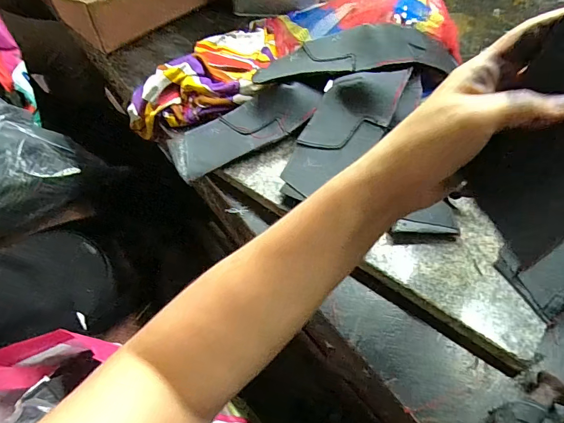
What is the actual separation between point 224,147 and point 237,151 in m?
0.02

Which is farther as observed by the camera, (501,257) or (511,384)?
(501,257)

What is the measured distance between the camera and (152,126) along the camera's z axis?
54.4cm

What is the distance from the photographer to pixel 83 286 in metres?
0.58

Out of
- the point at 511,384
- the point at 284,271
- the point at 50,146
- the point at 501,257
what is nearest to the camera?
the point at 284,271

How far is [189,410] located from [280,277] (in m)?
0.10

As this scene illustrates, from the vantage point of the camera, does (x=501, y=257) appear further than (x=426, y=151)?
Yes

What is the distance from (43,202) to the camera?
703 mm

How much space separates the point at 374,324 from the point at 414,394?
2.60 inches

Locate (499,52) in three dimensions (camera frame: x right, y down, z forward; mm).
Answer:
(127, -93, 228)

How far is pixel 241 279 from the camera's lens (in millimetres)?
262

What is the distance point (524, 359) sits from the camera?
1.076ft

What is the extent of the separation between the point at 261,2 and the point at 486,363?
61.9 cm

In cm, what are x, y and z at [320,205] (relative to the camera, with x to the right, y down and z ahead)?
(2.6, -0.4, 25.6)

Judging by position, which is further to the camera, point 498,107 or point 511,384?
point 511,384

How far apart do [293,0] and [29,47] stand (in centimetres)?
87.9

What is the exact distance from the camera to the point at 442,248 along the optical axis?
39.1 centimetres

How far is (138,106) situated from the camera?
544 millimetres

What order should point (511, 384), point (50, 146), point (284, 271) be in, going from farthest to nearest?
point (50, 146) → point (511, 384) → point (284, 271)

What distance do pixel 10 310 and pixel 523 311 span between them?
566mm

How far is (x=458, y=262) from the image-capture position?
1.250 feet

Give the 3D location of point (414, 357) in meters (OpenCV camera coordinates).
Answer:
(0.120, 0.131, 0.350)

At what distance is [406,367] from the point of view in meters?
0.35
